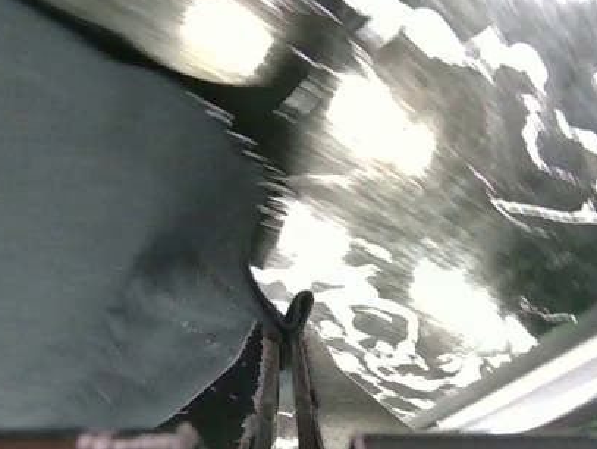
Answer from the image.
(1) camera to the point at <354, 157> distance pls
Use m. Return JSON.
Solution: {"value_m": 0.172}
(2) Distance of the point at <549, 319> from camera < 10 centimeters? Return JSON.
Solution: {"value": false}
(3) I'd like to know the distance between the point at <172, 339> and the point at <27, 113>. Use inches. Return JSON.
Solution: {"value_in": 4.4}
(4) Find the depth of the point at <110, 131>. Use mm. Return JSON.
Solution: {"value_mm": 168}
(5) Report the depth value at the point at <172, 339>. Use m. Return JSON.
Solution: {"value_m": 0.240}
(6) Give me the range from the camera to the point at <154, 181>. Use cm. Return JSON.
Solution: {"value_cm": 18.0}
